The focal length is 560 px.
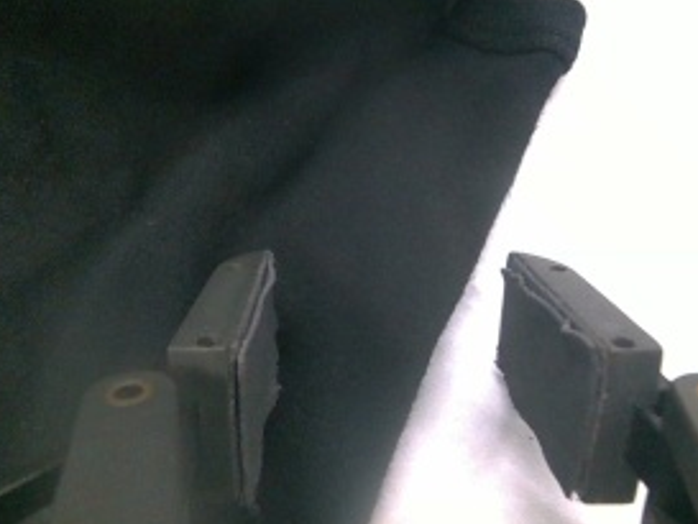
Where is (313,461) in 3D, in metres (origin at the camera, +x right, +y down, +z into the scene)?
(-0.007, 0.039, 0.109)

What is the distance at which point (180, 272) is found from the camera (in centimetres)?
13.1

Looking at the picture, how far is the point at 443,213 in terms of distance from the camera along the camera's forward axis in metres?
0.136

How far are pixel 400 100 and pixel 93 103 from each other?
0.090 metres

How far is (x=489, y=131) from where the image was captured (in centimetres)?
15.3

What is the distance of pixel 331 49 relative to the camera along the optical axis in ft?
0.535

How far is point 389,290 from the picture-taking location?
0.123 metres

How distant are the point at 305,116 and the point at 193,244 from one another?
0.052 meters

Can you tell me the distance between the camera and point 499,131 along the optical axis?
153 mm

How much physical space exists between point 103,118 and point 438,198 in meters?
0.101

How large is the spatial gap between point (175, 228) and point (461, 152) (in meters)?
0.078

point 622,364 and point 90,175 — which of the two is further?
point 90,175

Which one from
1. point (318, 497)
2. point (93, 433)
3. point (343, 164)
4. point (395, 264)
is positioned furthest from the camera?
point (343, 164)

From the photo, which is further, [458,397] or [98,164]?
[98,164]

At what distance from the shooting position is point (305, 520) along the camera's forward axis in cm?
10.4

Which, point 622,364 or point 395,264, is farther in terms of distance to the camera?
point 395,264

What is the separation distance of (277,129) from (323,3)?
4.2 centimetres

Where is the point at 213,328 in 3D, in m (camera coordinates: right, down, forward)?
(-0.018, 0.009, 0.075)

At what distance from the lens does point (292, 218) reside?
13.9 cm

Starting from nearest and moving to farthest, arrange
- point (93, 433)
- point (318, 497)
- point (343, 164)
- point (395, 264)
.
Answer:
point (93, 433) < point (318, 497) < point (395, 264) < point (343, 164)

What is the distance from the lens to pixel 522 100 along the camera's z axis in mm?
161

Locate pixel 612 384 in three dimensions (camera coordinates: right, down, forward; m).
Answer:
(0.033, 0.016, 0.070)

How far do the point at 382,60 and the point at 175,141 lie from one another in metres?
0.067
